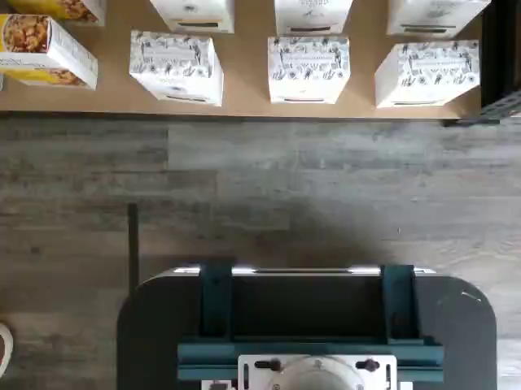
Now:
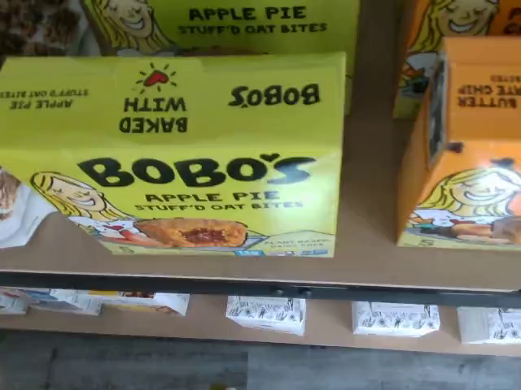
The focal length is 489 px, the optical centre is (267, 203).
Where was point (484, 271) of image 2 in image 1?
out of view
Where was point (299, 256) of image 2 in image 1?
out of view
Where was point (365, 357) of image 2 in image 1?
[285, 129]
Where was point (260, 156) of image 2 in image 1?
out of view
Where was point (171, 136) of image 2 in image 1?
out of view
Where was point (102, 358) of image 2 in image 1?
[15, 139]
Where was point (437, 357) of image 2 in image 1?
[354, 126]
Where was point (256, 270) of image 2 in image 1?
out of view
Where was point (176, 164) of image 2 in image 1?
out of view
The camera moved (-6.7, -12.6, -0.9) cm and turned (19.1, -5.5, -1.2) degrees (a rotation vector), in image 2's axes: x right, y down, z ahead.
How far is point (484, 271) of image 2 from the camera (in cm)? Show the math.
Same point in image 1: out of view, so can't triangulate
Depth ≈ 31.8 cm
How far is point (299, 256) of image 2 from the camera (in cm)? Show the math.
Same point in image 1: out of view, so can't triangulate
Depth ≈ 33.3 cm
